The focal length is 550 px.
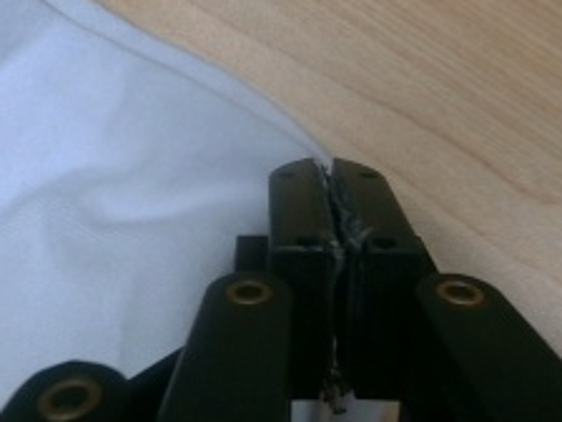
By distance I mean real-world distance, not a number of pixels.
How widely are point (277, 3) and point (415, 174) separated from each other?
5.8 centimetres

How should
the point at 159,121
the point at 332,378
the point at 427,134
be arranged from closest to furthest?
1. the point at 332,378
2. the point at 159,121
3. the point at 427,134

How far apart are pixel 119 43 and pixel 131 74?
1.4 cm

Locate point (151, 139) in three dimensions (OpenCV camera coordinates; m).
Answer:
(-0.027, -0.015, 0.111)

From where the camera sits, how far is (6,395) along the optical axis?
0.097 metres

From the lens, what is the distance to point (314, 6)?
14.2 centimetres

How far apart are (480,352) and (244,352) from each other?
0.086ft

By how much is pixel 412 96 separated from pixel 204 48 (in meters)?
0.054

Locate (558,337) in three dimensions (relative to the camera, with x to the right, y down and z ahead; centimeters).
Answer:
(6.1, 2.8, 12.3)

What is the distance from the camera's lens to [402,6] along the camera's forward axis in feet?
0.468

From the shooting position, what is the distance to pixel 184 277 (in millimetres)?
103

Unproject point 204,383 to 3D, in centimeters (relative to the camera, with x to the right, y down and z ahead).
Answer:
(-0.8, 1.8, 5.7)

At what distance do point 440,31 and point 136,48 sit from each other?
0.078m

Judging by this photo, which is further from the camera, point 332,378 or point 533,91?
point 533,91

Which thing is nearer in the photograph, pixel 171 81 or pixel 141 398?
pixel 141 398

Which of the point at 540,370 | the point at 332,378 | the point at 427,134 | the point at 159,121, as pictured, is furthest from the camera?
the point at 427,134

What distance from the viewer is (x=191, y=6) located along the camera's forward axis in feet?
0.462

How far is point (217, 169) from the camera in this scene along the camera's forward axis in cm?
11.0

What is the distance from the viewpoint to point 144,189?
0.109 meters

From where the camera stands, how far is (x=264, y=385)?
0.058 m

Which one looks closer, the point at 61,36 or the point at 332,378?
the point at 332,378

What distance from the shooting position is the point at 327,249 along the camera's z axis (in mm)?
78

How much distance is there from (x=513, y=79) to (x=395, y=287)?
3.41 inches
